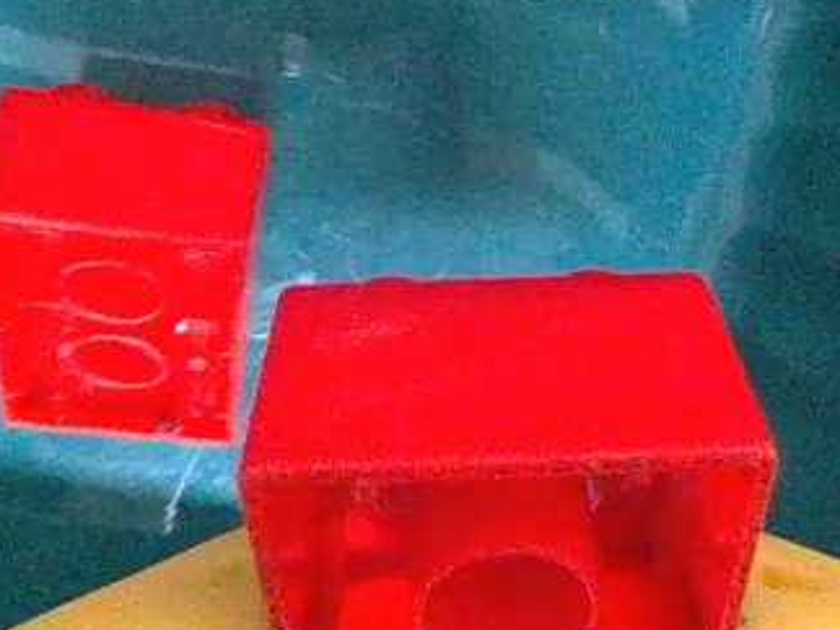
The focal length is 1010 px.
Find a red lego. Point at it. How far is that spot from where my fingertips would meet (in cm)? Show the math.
Where the fingertips would meet: at (502, 581), depth ≈ 9.4 cm
Red lego: at (506, 480), depth ≈ 6.1 cm
Ahead = object depth - fingertip depth = 6.1 - 9.4 = -3.3 cm
Right of the fingertips ≈ 0.0 cm
Down from the fingertips ≈ -1.8 cm
Total distance = sqrt(ahead^2 + right^2 + down^2) = sqrt((-3.3)^2 + 0.0^2 + (-1.8)^2) = 3.8 cm
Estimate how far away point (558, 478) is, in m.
0.061
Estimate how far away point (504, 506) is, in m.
0.062
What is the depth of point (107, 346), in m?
0.129
